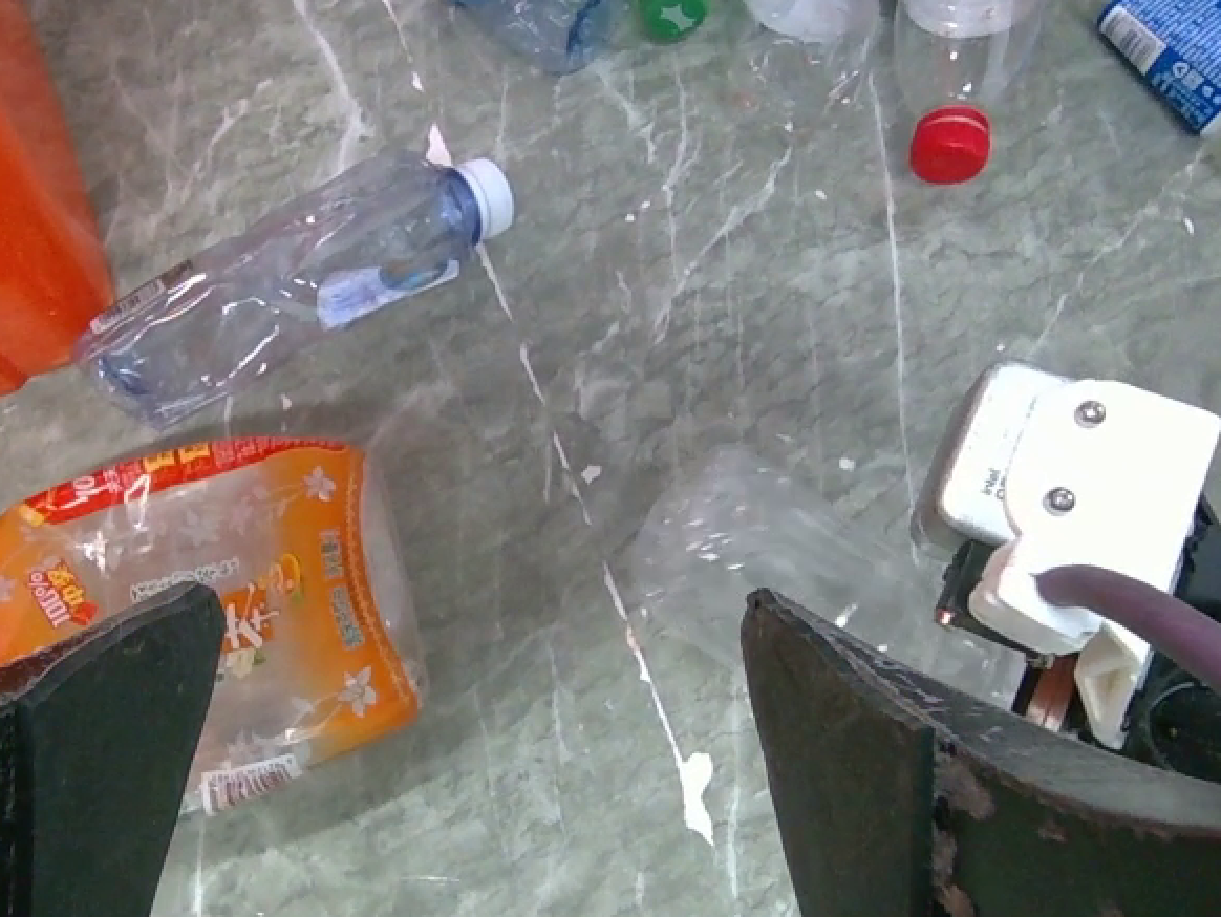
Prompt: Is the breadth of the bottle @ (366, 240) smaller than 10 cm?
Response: Yes

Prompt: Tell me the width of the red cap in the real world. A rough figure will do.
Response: Around 3 cm

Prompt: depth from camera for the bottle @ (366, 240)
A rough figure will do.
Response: Around 34 cm

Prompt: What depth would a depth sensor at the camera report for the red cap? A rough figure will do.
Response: Around 39 cm

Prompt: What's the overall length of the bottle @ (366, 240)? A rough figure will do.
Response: Around 18 cm

